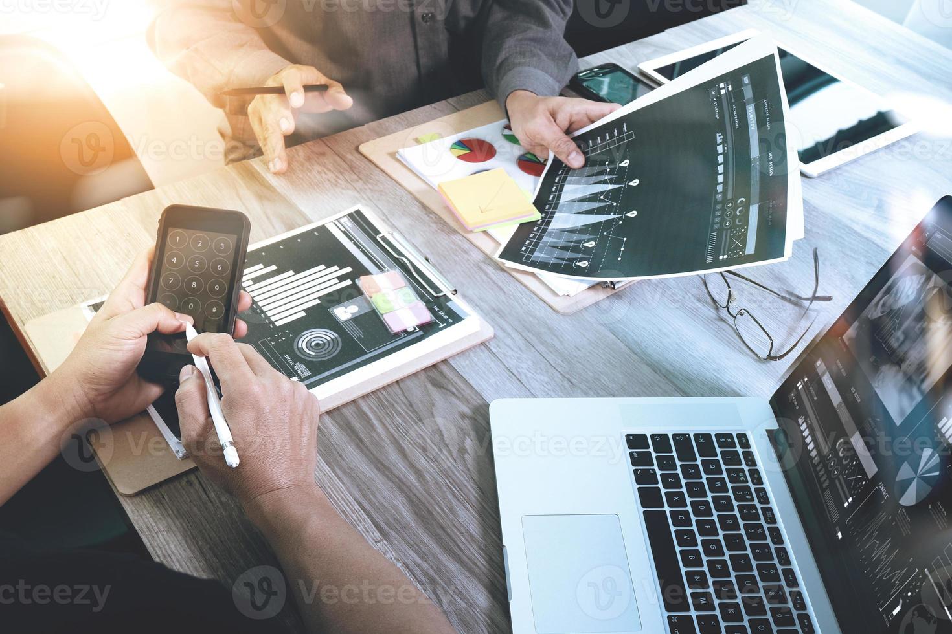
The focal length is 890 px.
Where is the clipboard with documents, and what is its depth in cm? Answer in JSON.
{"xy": [295, 332], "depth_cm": 63.2}
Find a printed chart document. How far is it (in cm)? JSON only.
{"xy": [674, 182], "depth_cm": 71.3}
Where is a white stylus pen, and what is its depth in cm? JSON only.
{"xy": [214, 404], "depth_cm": 53.6}
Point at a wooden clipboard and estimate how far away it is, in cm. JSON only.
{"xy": [146, 442], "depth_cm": 57.0}
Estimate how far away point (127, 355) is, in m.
0.57
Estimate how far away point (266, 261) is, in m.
0.68
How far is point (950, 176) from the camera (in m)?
0.81
